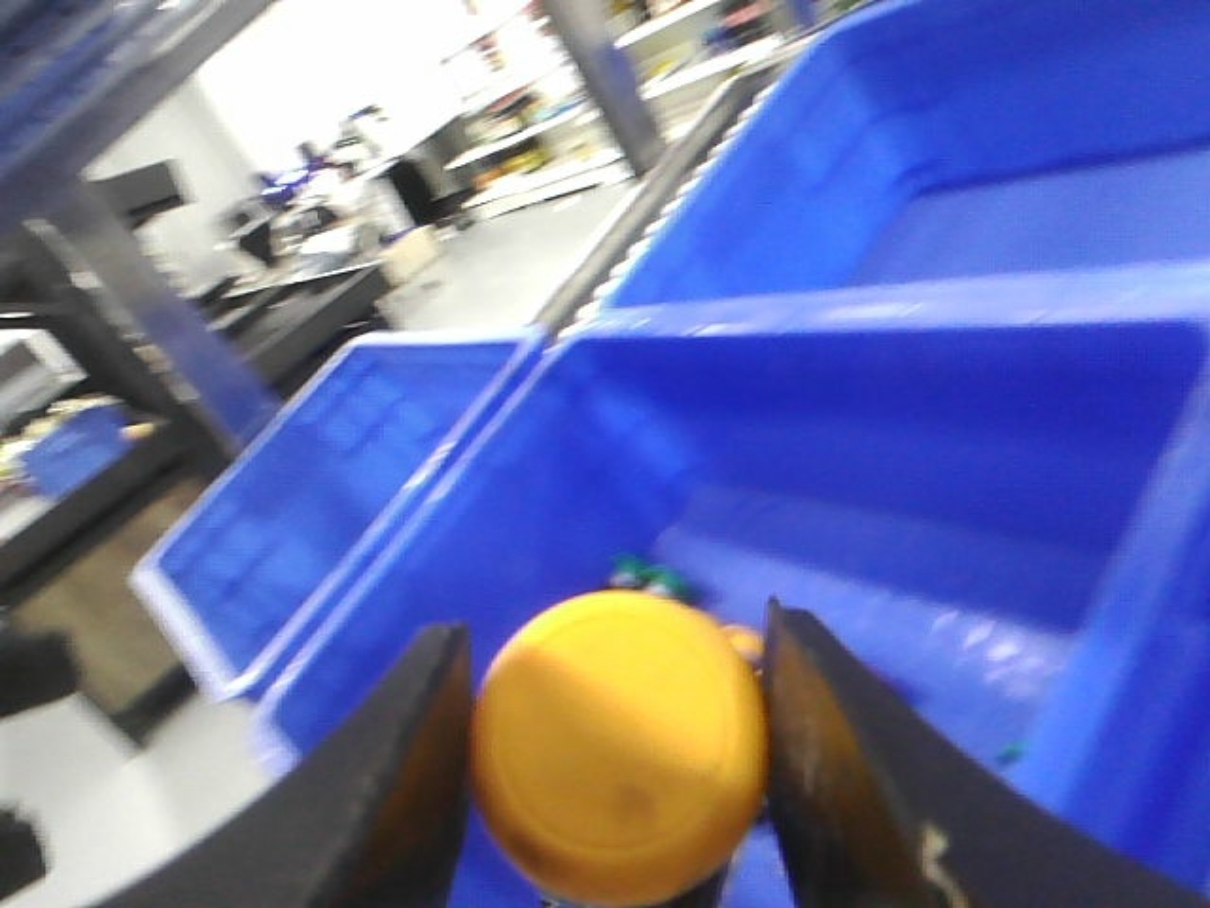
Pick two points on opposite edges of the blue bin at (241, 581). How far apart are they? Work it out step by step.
Real size ≈ 33.1 cm
Edge pixels: (180, 652), (447, 333)
Size in pixels = √((447 − 180)² + (652 − 333)²) = 416 px
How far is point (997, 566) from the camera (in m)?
0.493
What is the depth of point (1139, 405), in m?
0.361
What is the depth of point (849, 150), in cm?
75.8
